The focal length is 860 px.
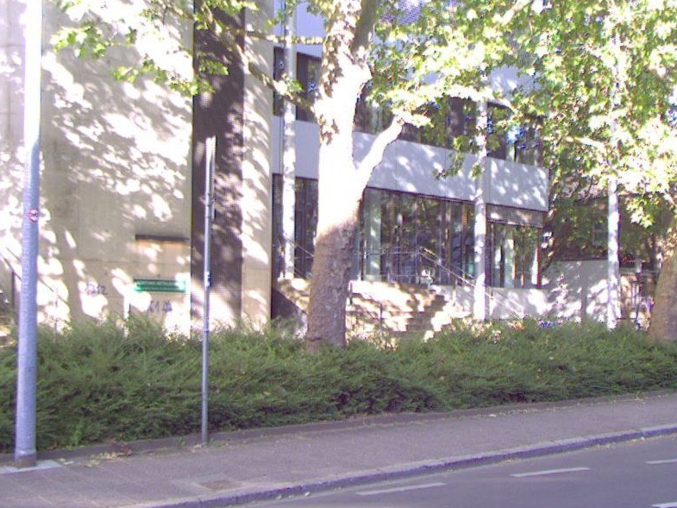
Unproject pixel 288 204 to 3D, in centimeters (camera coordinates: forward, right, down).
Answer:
(2154, -125, -118)

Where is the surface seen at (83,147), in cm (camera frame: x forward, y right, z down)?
(1701, -507, -203)

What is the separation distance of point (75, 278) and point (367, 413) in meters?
8.28

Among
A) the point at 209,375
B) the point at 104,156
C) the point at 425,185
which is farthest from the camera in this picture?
the point at 425,185

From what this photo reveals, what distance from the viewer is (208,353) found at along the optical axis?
1094cm

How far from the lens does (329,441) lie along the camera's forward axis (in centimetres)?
950

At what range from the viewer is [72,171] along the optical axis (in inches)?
663

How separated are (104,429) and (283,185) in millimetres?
13281

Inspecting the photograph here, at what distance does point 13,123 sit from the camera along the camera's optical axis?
652 inches

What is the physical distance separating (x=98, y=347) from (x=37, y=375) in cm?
72

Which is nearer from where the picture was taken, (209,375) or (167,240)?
(209,375)

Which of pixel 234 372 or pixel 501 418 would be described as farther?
pixel 501 418

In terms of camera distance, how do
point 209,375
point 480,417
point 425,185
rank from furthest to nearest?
point 425,185 > point 480,417 > point 209,375

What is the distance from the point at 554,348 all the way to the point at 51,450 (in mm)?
9449

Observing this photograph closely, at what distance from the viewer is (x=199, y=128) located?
62.0 ft

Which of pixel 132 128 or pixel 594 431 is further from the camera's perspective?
pixel 132 128

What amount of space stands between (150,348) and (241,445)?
1.76 metres

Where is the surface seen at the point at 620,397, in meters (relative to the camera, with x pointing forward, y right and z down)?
(14.67, 4.83, 2.36)

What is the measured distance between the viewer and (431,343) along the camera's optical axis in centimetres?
1400

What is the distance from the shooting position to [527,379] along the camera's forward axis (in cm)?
1320

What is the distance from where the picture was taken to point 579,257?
44.3 meters

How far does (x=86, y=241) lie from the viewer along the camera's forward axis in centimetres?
1699

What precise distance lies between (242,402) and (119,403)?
1401mm
